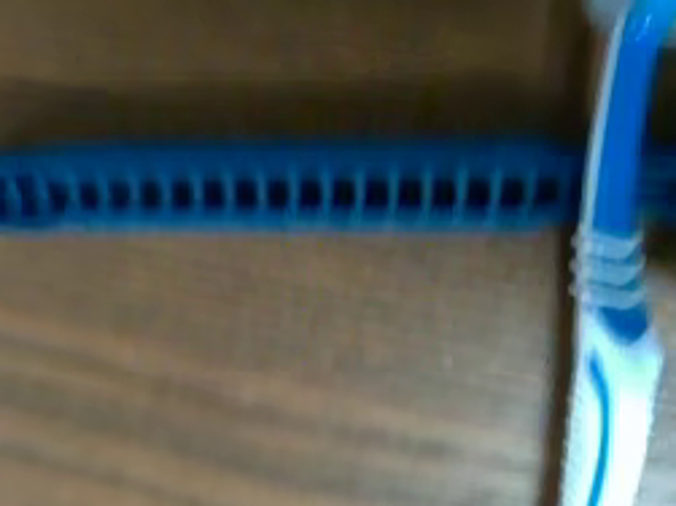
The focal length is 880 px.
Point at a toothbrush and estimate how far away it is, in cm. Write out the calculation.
Pixel: (618, 353)
Edges: (576, 334), (659, 345)
Span in the image = √((659 − 576)² + (345 − 334)²) = 84 px
True span ≈ 1.2 cm
Distance from the camera = focal length × true span ÷ span in the image = 880 × 1.2 ÷ 84 = 12.6 cm
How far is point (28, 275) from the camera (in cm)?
13.9
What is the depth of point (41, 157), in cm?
13.1
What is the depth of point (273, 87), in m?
0.124
